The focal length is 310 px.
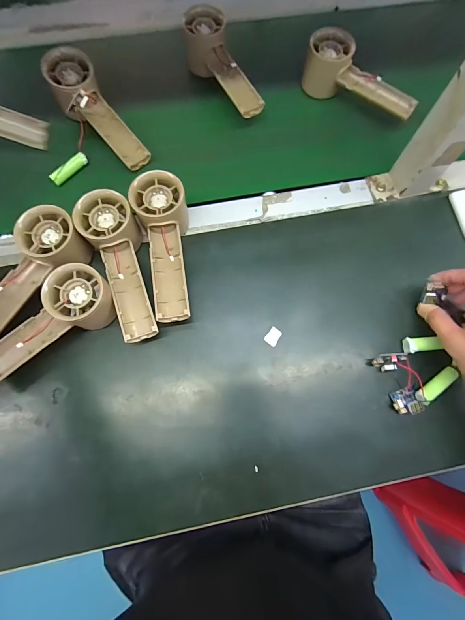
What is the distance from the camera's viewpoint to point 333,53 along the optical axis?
0.394m

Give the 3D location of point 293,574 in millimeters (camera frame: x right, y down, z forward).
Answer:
(69, 297, 345)

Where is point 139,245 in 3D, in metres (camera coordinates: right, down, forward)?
(-0.107, -0.075, 0.356)

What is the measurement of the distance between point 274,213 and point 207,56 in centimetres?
23.3

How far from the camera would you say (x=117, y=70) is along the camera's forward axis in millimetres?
515

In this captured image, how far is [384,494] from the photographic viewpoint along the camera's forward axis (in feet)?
3.037

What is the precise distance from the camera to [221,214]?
0.381m

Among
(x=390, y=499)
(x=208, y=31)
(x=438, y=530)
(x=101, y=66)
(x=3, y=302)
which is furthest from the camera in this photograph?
(x=390, y=499)

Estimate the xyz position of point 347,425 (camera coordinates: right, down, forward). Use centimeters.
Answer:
(11.9, 11.9, 31.7)

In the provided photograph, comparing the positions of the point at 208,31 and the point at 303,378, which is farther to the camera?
the point at 208,31

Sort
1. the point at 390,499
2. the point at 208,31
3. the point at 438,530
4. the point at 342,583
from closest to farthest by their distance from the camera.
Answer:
the point at 342,583, the point at 208,31, the point at 438,530, the point at 390,499

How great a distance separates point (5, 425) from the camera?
0.319m

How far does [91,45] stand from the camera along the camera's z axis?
1.597ft

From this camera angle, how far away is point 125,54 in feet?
1.663

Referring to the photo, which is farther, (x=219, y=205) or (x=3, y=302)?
(x=219, y=205)

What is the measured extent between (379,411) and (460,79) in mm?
318

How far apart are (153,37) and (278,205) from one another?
1.264 feet

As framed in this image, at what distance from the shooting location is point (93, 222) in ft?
1.052

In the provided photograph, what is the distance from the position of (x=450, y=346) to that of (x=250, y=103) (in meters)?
0.366

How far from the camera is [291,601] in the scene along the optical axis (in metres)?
0.319

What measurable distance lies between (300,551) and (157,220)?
428 millimetres

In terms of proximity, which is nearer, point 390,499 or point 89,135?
point 89,135

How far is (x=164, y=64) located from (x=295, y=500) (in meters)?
0.668
